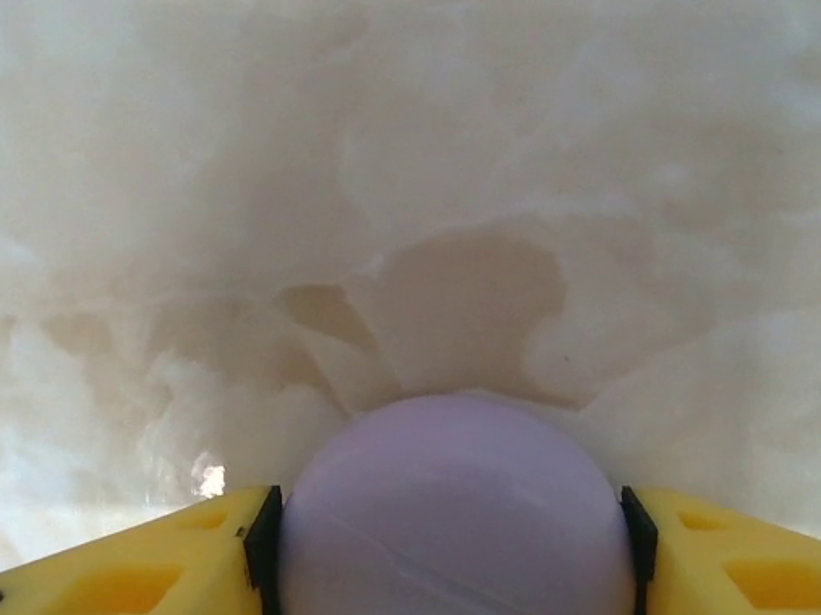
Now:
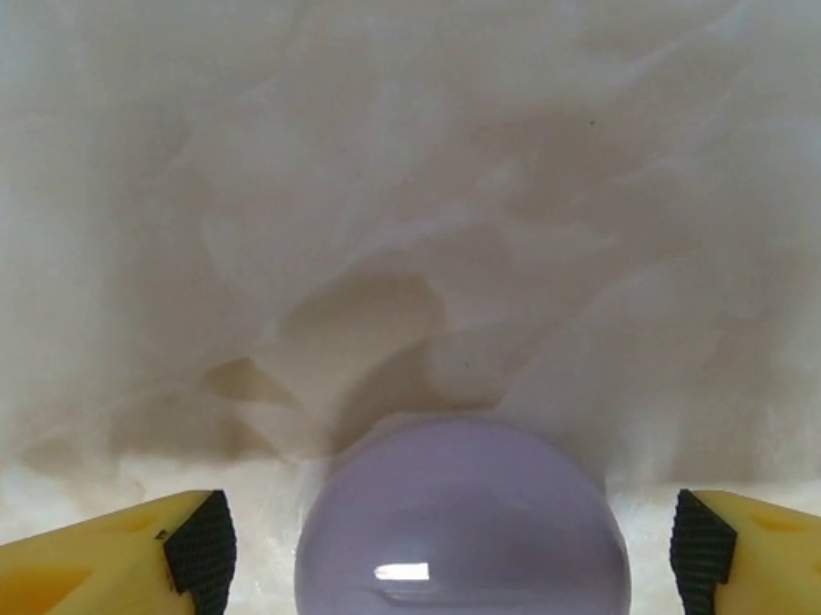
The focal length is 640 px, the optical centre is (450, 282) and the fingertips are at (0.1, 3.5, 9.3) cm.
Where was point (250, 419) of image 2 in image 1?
[316, 354]
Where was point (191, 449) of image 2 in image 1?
[242, 367]
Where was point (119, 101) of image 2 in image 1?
out of view
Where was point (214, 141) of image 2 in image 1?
[388, 45]
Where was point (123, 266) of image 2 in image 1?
[238, 149]
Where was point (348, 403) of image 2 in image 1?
[430, 365]
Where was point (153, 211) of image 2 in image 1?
[293, 100]
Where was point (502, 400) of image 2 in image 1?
[590, 404]
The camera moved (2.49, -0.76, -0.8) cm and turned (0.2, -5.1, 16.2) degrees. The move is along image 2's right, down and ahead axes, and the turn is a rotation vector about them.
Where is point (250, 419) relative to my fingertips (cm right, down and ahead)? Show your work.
Same point in image 1: (316, 354)
Lens distortion: small
Corrected for the turn = (316, 354) rotated by (-0.2, 5.1, -16.2) degrees = (399, 381)
Parallax in x = 399 − 250 = 149 px
Pixels from centre = 399 − 450 = -51 px
Depth = (focal length × move right − pixels from centre × move ahead) ÷ parallax = (640 × 2.49 − (-51) × (-0.8)) ÷ 149 = (1593.6 − 40.8) ÷ 149 = 1552.8 ÷ 149 = 10.4 cm
Right of the camera = (x − centre x) × depth ÷ focal length = (250 − 450) × 10.4 ÷ 640 = -3.2 cm
Down from the camera = (y − centre y) × depth ÷ focal length = (419 − 282) × 10.4 ÷ 640 = 2.2 cm
From the fingertips = (right, down, depth) − fingertips = (-3.2, 2.2, 10.4) − (0.1, 3.5, 9.3) = (-3.3, -1.3, 1.1) cm
Between the fingers? no
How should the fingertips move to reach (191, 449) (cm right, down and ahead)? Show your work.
Same point in image 1: (242, 367)
Lens distortion: small
Corrected for the turn = (242, 367) rotated by (-0.2, 5.1, -16.2) degrees = (334, 413)
Parallax in x = 334 − 191 = 143 px
Pixels from centre = 334 − 450 = -116 px
Depth = (focal length × move right − pixels from centre × move ahead) ÷ parallax = (640 × 2.49 − (-116) × (-0.8)) ÷ 143 = (1593.6 − 92.8) ÷ 143 = 1500.8 ÷ 143 = 10.5 cm
Right of the camera = (x − centre x) × depth ÷ focal length = (191 − 450) × 10.5 ÷ 640 = -4.2 cm
Down from the camera = (y − centre y) × depth ÷ focal length = (449 − 282) × 10.5 ÷ 640 = 2.7 cm
From the fingertips = (right, down, depth) − fingertips = (-4.2, 2.7, 10.5) − (0.1, 3.5, 9.3) = (-4.3, -0.8, 1.2) cm
Between the fingers? maybe
